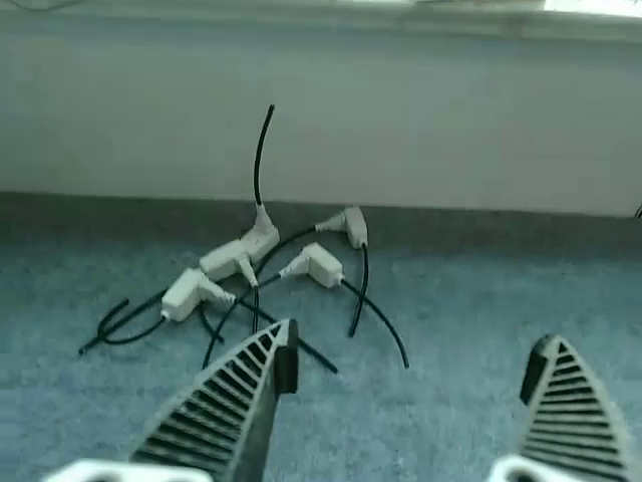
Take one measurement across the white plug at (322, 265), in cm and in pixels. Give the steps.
True size ≈ 5.4 cm
Edge pixels: (293, 259), (342, 270)
Size in the image = sqrt((342 - 293)^2 + (270 - 259)^2) = 50 px
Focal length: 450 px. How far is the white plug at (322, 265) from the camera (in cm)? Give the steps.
Distance = focal length * true size / size in the image = 450 * 5.4 / 50 = 48.6 cm
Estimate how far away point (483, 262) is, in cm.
52.3
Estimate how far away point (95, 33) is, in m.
0.468
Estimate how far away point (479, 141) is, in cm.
54.5
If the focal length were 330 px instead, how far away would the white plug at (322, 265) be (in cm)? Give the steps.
Distance = focal length * true size / size in the image = 330 * 5.4 / 50 = 35.6 cm
